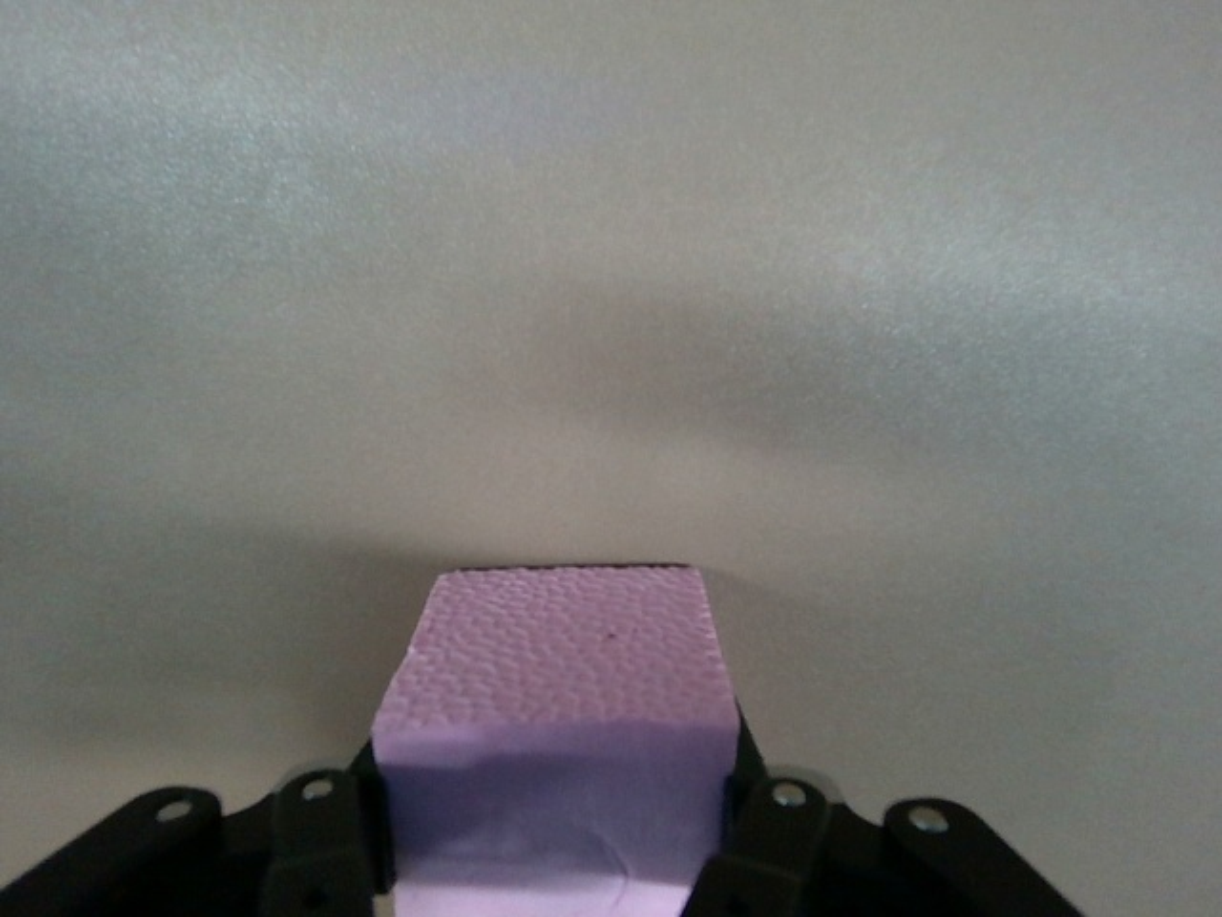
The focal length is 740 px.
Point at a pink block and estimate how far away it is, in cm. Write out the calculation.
Pixel: (558, 721)
Edges: (373, 742), (736, 742)
Size in the image = 736 − 373 = 363 px
Actual size ≈ 5.7 cm
Distance from the camera = focal length × actual size ÷ size in the image = 740 × 5.7 ÷ 363 = 11.6 cm
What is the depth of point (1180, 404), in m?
0.17
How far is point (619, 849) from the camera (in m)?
0.12
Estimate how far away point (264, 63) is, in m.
0.14
